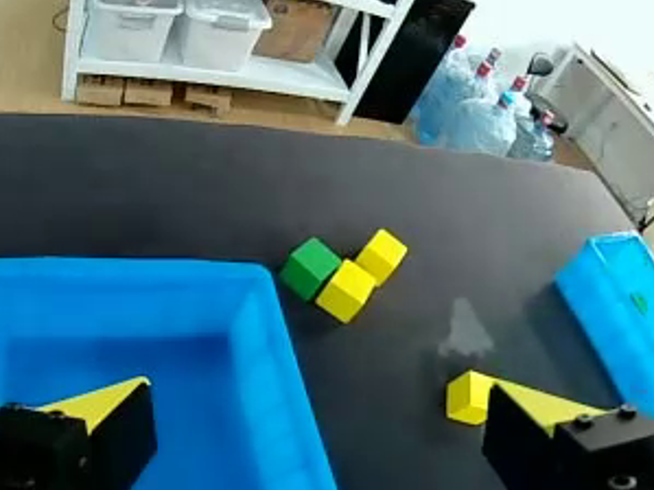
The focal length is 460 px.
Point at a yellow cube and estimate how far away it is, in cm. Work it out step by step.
Location: (348, 287)
Opposite edges: (330, 314), (363, 270)
Size in the image = √((363 − 330)² + (314 − 270)²) = 55 px
Real size ≈ 4.1 cm
Distance = focal length × real size ÷ size in the image = 460 × 4.1 ÷ 55 = 34.3 cm
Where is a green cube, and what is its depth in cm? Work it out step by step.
Location: (309, 265)
Opposite edges: (290, 288), (326, 247)
Size in the image = √((326 − 290)² + (288 − 247)²) = 55 px
Real size ≈ 4.1 cm
Distance = focal length × real size ÷ size in the image = 460 × 4.1 ÷ 55 = 34.3 cm
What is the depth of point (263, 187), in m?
0.412
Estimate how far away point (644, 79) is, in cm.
274.0
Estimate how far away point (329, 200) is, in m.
0.436
